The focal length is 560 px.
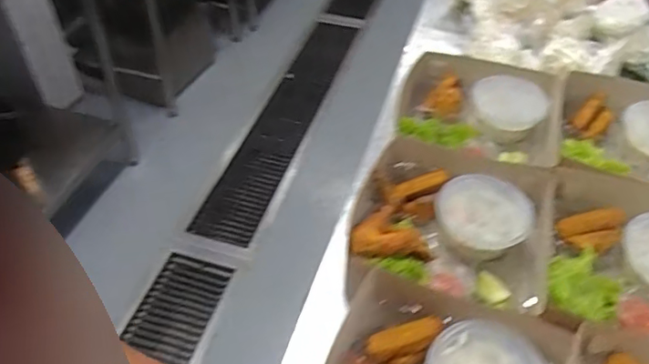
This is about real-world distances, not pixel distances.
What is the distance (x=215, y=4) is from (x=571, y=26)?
1.853m

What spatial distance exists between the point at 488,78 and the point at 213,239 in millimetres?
1186

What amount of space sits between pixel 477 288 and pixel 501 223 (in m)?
0.087

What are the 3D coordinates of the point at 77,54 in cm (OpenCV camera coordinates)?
(-109.6, -56.7, 246.1)

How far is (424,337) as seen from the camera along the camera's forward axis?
1.762 ft

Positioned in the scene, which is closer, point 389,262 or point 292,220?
point 389,262

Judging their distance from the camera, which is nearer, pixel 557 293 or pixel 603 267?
pixel 557 293

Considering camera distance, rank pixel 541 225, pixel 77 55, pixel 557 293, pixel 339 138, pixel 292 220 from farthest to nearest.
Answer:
pixel 77 55
pixel 339 138
pixel 292 220
pixel 541 225
pixel 557 293

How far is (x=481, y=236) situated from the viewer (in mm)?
628

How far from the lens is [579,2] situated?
926 mm

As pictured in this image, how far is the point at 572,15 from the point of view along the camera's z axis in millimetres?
920

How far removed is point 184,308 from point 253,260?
0.248m

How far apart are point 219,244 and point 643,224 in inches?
52.62

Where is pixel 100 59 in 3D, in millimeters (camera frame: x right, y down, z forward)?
(-910, -498, 2258)

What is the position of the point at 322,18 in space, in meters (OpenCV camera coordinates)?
(-0.012, -0.833, 2.828)

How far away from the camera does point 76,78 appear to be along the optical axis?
2.541 m

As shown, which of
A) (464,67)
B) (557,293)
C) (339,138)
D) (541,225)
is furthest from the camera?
(339,138)

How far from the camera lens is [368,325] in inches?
22.42

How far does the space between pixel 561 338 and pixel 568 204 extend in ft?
0.717

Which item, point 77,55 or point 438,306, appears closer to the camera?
point 438,306

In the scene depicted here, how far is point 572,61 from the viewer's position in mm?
831

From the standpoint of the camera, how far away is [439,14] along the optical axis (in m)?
1.069

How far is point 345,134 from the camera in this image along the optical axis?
1.924 meters
